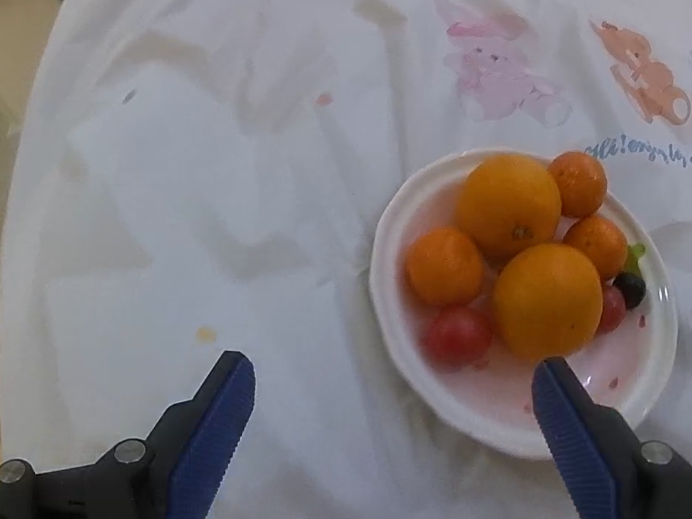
Prompt: If this photo were flipped left to right, which half would the part of the pink strawberry-patterned plate at (622, 367) appear in, left or right? Format: JSON
Response: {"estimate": "left"}

Prompt: If you cut the picture in two and binned the half with the part of the pink strawberry-patterned plate at (622, 367), which half, left or right, did you bin? Format: JSON
Response: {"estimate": "right"}

